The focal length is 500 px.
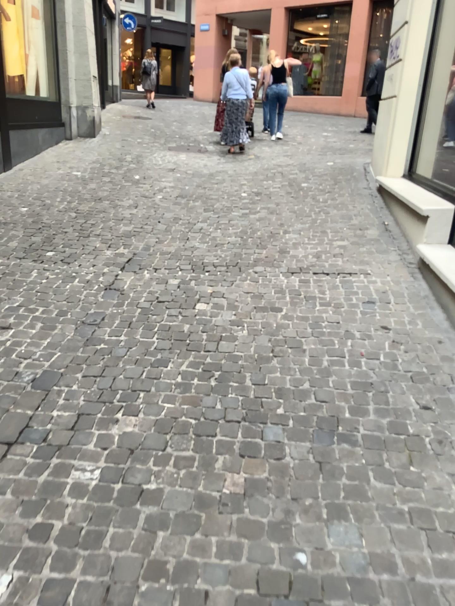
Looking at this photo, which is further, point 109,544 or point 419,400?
point 419,400

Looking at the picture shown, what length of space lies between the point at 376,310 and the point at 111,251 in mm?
2254

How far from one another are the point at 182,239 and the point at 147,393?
231cm

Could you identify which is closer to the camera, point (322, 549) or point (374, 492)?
point (322, 549)

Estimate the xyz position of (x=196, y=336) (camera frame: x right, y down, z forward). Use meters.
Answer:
(-0.18, 0.24, 2.97)

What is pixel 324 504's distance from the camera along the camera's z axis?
183 centimetres

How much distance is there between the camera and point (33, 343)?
286 cm

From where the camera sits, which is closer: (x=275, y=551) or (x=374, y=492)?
(x=275, y=551)

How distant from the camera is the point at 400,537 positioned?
1701 millimetres

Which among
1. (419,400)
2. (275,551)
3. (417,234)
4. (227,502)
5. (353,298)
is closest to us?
(275,551)

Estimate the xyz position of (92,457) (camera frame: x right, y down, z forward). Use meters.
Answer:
(-0.55, 0.66, 2.04)

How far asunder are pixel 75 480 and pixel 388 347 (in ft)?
5.94

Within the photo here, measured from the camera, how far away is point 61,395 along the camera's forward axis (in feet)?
7.98

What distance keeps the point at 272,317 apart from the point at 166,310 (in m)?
0.70

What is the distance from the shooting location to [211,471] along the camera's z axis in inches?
77.7

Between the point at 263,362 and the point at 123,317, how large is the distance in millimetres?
1012

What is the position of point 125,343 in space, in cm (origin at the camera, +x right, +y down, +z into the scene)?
(-59, 27, 290)

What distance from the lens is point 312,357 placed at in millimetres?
2754

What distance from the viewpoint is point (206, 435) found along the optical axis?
217 centimetres

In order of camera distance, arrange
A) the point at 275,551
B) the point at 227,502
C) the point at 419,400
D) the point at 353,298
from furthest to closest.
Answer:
1. the point at 353,298
2. the point at 419,400
3. the point at 227,502
4. the point at 275,551

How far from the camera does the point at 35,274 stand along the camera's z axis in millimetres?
3758

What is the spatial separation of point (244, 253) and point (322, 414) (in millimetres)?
2157

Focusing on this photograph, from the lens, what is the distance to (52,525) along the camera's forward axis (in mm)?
1715
